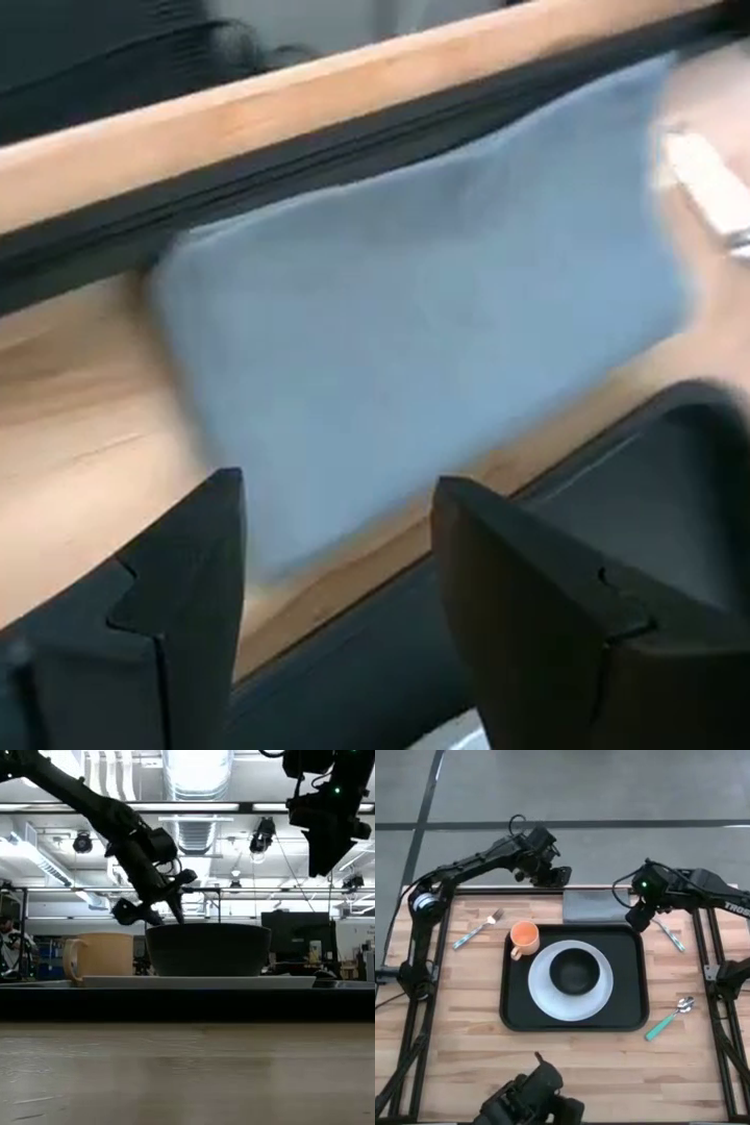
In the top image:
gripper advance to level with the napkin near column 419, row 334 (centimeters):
14
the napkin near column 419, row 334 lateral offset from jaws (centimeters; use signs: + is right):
4
